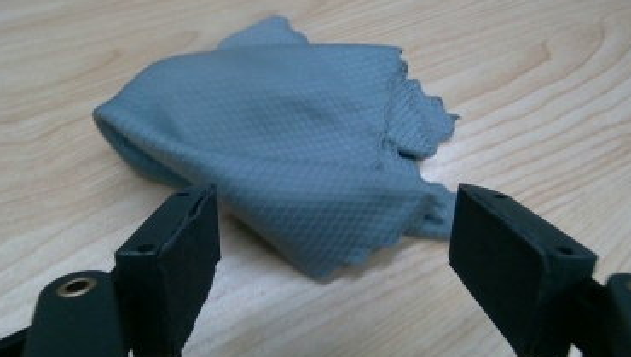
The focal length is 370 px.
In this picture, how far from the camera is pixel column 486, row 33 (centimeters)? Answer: 23.1
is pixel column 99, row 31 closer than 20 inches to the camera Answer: yes
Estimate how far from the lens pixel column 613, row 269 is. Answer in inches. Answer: 5.7
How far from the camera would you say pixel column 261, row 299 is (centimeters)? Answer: 12.6
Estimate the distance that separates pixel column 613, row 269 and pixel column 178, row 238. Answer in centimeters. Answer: 16.0
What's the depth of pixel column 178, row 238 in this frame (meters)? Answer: 0.070
